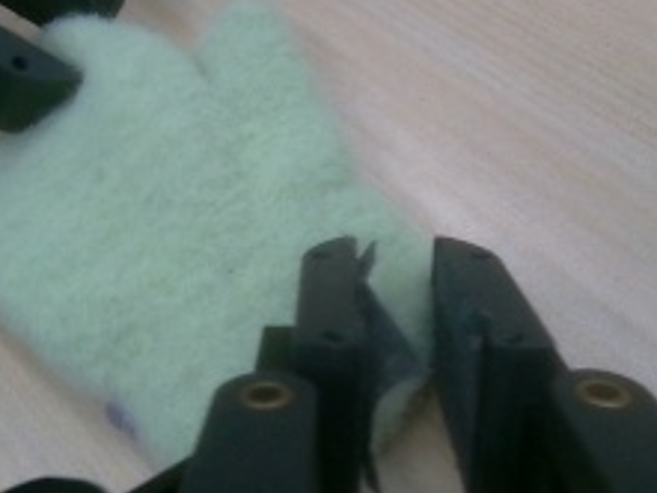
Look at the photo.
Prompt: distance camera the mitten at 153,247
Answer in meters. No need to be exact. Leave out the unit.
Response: 0.10

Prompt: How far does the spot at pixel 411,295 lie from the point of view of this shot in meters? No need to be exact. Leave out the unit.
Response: 0.10

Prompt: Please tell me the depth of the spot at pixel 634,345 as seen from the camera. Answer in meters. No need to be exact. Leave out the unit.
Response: 0.11

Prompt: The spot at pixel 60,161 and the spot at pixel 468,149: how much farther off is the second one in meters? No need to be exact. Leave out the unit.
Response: 0.03

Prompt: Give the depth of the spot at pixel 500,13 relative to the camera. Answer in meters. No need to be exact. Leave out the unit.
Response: 0.15

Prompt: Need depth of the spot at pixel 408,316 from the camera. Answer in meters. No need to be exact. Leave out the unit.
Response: 0.09

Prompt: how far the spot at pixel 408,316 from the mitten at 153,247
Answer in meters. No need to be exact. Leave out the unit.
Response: 0.04

